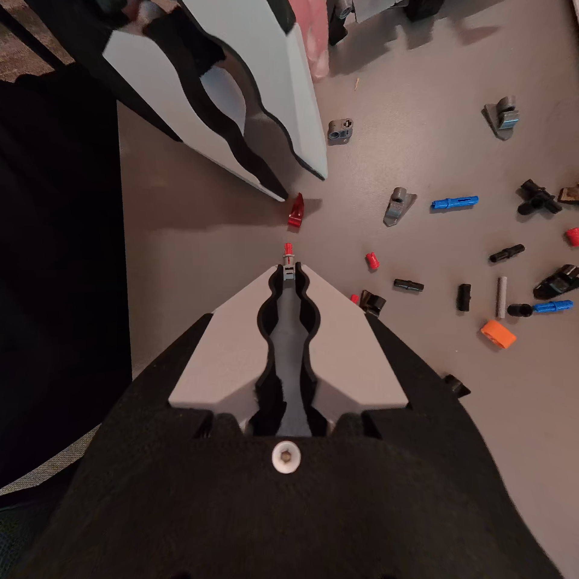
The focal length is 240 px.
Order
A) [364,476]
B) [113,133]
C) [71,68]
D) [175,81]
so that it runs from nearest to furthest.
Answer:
[364,476] → [175,81] → [113,133] → [71,68]

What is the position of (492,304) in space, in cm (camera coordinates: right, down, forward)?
(11.9, 0.9, 14.2)

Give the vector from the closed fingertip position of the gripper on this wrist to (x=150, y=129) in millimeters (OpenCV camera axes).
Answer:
(-105, -104, 29)

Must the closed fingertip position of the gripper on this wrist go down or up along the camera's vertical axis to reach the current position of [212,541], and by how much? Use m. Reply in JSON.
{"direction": "down", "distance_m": 0.056}

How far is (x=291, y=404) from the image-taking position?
0.155m

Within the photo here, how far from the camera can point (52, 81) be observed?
26.7 cm

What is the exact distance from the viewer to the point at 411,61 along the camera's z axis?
0.157m

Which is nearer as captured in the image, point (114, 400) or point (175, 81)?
point (175, 81)

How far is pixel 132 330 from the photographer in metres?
0.173

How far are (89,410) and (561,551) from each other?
30.2cm

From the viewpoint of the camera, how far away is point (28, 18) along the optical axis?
1.169 metres

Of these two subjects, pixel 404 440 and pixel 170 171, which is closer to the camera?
pixel 404 440

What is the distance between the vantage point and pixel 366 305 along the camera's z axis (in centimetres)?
14.9

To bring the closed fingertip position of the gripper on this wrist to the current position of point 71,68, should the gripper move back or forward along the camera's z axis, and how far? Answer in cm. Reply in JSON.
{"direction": "forward", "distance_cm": 12.0}

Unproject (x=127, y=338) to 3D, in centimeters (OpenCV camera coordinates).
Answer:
(-12.1, 3.7, 18.2)

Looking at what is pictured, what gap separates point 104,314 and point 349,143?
203mm

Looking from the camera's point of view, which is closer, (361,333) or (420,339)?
(361,333)

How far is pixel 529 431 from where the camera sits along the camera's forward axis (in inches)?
5.31

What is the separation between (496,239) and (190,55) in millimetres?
186

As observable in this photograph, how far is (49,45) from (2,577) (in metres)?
1.902

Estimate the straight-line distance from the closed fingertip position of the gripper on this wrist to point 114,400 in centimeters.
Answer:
17.8

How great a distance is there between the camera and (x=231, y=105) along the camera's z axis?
0.467 ft

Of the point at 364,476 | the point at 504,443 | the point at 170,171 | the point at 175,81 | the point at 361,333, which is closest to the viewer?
the point at 364,476

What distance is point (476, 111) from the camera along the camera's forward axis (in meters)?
0.149

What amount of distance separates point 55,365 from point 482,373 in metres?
0.254

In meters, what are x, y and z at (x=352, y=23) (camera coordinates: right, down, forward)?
(0.043, -0.179, 0.164)

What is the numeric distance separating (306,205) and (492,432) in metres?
0.173
